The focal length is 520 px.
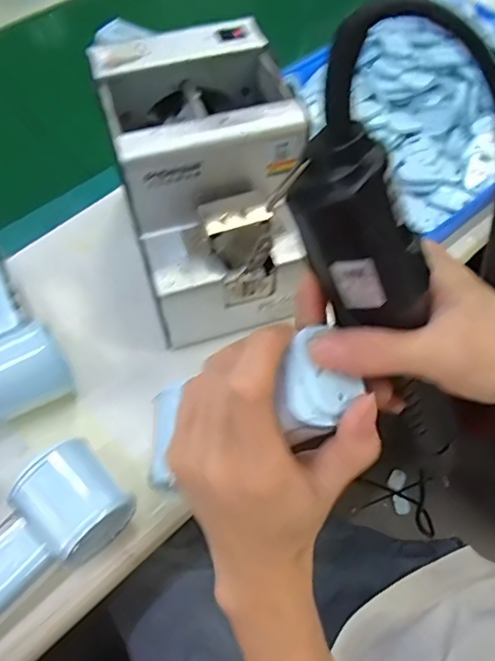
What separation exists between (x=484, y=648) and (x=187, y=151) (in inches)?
15.38

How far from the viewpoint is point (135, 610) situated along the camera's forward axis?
0.443 metres

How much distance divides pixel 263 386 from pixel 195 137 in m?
0.188

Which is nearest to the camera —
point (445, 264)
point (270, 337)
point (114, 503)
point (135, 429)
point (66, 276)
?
point (270, 337)

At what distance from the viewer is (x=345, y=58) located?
0.519ft

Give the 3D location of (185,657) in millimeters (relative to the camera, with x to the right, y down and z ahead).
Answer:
(-48, 253, 404)

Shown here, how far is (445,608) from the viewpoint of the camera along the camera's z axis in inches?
15.61

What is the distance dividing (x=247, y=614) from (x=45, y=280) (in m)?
0.305

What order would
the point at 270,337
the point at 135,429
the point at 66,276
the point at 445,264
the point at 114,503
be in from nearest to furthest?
the point at 270,337 → the point at 445,264 → the point at 114,503 → the point at 135,429 → the point at 66,276

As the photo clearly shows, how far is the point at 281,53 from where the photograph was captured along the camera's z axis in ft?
5.555

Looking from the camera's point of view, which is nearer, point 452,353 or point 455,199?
point 452,353

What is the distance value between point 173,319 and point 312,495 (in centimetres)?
18.6

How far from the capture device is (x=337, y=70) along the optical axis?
0.162 meters

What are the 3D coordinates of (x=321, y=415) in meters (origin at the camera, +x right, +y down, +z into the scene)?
(0.031, 0.036, 0.218)

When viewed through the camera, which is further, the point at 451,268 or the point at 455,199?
the point at 455,199

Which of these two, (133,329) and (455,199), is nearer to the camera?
(133,329)

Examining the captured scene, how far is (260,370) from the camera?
20.9 centimetres

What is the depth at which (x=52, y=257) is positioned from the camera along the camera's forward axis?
1.471 feet

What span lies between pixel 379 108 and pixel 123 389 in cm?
35.6

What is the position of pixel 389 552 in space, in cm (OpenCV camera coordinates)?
(12.2, 19.1, 44.8)

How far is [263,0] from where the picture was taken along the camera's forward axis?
1.601 m

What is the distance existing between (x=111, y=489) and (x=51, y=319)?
16.1cm

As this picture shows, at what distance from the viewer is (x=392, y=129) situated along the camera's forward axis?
494 mm
